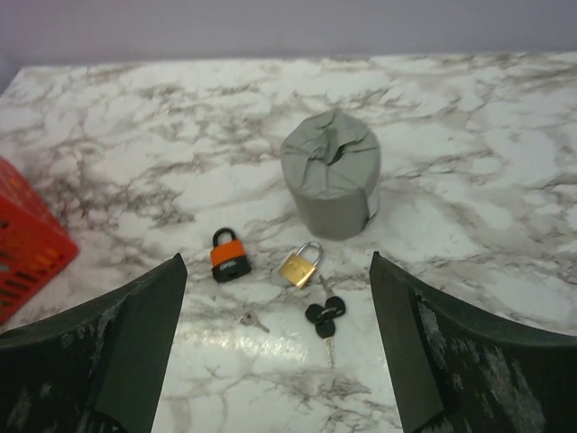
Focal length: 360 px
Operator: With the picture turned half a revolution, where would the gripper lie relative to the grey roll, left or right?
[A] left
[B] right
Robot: [B]
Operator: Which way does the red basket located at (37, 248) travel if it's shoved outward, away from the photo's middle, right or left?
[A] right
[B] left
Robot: [B]
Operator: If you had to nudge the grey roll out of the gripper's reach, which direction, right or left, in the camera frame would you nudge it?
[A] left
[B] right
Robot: [B]
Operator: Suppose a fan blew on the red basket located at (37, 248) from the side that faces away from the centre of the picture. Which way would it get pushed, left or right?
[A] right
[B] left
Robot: [A]
